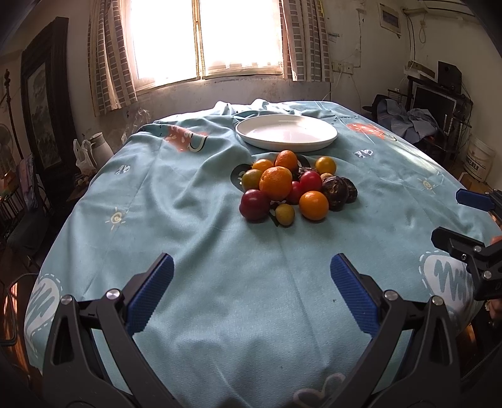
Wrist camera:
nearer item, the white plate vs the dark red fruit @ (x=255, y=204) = dark red fruit
